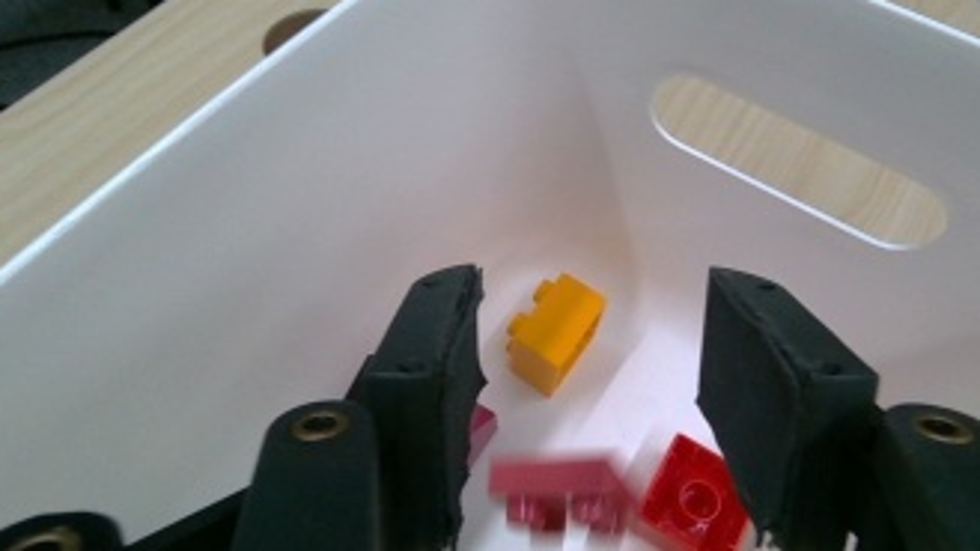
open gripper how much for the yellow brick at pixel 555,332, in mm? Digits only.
23
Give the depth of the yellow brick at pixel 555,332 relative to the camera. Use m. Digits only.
0.219
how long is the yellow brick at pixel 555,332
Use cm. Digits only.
4.2
